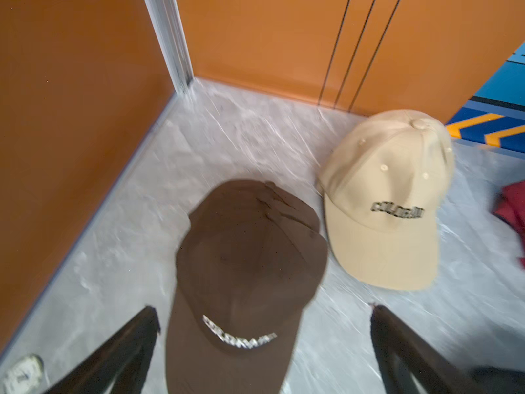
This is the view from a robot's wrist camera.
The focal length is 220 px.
Prompt: The gripper must shift which way to line up with the beige cap seen at (385, 177), left or right?
Response: Right

Prompt: How far ahead along the tool axis is the brown cap seen at (251, 255) from the TCP? No need to be exact.
Response: 10 centimeters

Prompt: Tell me the along-axis distance from the gripper's tips to the beige cap seen at (385, 177). No need to be exact.
Response: 22 centimeters

